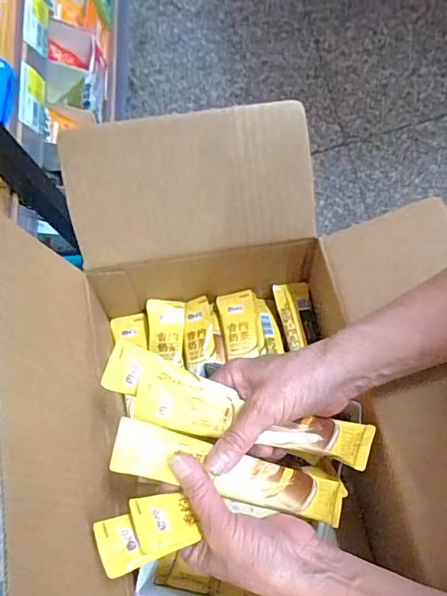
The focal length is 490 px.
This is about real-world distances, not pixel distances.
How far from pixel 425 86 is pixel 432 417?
0.916 m

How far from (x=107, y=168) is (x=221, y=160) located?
0.296 ft

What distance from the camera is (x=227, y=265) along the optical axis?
19.07 inches

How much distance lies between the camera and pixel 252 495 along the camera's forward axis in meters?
0.329

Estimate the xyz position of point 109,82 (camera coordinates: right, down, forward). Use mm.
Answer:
(-196, -358, 1031)

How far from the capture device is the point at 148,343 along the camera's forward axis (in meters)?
0.497

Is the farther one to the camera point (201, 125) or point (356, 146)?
point (356, 146)

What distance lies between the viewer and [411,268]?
415 mm

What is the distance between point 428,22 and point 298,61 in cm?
27.8

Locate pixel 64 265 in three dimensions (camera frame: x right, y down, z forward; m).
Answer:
(-0.127, -0.017, 0.429)

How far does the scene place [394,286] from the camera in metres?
0.416

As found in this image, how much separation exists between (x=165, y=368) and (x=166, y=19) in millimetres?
1079

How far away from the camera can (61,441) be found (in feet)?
1.032

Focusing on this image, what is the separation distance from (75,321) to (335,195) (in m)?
0.737

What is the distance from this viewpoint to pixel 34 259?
38.8 cm

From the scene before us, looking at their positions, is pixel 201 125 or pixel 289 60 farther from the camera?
pixel 289 60

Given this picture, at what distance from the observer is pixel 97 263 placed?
0.454 metres

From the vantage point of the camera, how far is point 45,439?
302mm

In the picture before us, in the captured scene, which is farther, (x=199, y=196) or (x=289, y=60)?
(x=289, y=60)

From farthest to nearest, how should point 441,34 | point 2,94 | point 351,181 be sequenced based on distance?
1. point 441,34
2. point 351,181
3. point 2,94

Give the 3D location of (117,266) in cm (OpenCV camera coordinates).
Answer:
(-9.0, -1.7, 45.6)

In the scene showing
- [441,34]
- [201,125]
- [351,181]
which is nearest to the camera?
[201,125]

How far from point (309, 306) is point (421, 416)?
0.177m
